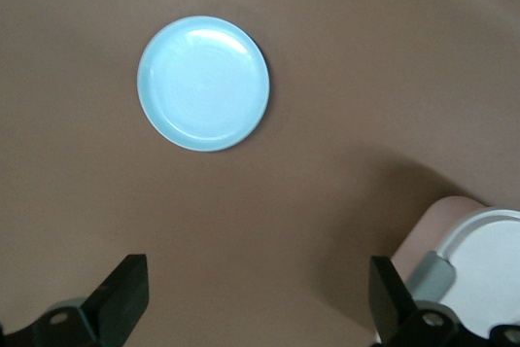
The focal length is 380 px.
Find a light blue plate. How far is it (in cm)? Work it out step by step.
Location: (202, 81)
Edge pixels: (203, 17), (203, 151)
Apparent size = 151 - 17 = 134 px
Physical size ~ 18.6 cm
Depth = focal length * physical size / apparent size = 380 * 18.6 / 134 = 52.7 cm
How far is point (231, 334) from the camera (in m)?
0.589
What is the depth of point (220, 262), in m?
0.575
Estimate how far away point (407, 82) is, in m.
0.521
